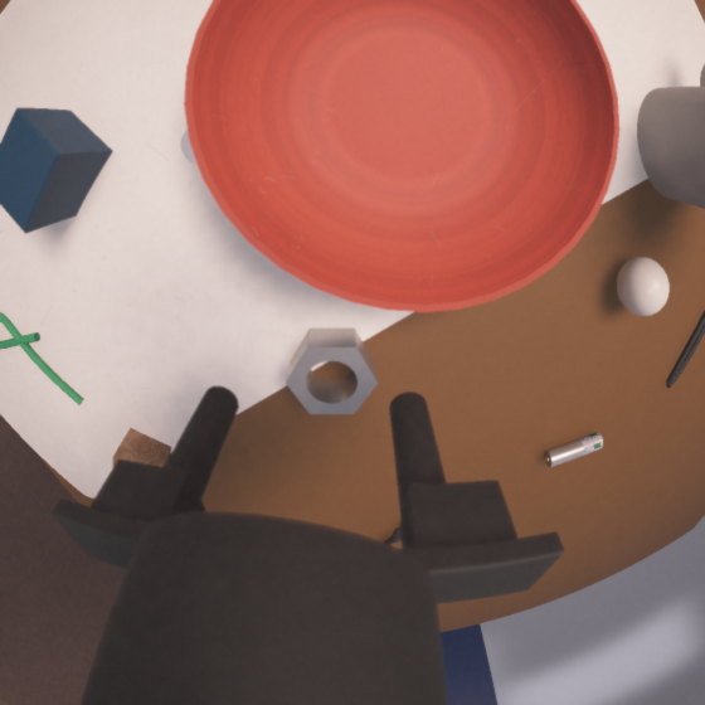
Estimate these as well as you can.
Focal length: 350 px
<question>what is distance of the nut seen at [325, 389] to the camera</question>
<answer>Maybe 0.179 m.</answer>
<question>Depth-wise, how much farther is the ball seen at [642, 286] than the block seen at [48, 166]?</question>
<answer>Around 0.053 m deeper.</answer>
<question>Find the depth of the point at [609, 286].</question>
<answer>The camera is 0.167 m from the point at [609, 286].</answer>
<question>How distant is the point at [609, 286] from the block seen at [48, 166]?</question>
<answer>~0.289 m</answer>
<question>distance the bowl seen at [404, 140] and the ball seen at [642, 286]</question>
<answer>It's about 0.144 m.</answer>
